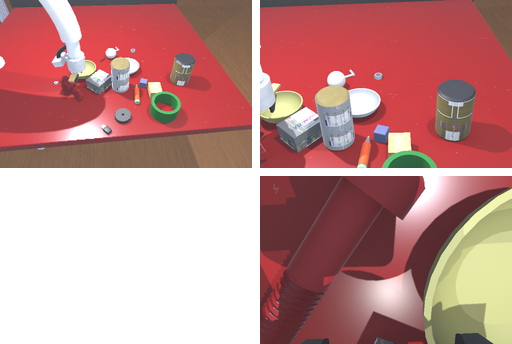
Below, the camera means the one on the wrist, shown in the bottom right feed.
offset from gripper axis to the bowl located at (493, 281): 57 mm to the right, 6 mm up
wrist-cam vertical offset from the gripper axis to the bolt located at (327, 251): 31 mm up
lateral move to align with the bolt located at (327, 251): 24 mm to the left
